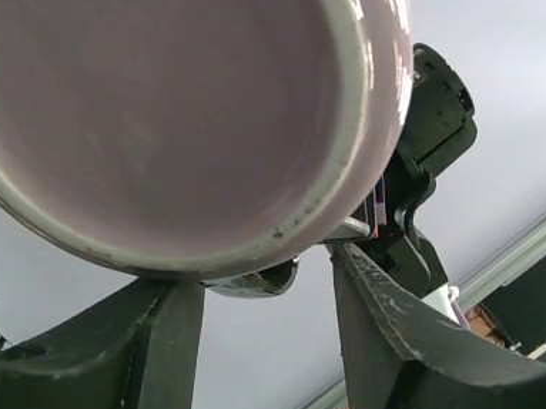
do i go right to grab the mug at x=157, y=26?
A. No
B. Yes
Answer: A
